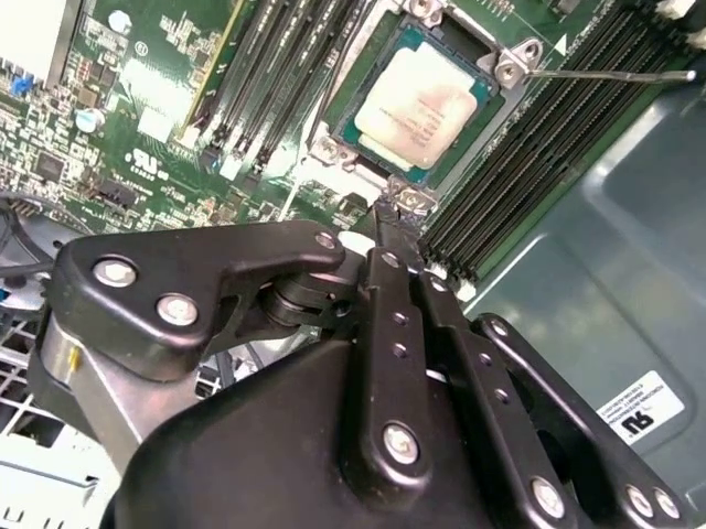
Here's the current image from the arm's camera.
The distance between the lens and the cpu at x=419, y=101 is 18.7 centimeters.
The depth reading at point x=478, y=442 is 7.6 centimeters.
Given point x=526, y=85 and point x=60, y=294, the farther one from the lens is point x=526, y=85.
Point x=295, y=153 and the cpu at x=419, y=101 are 6.1 centimeters apart.
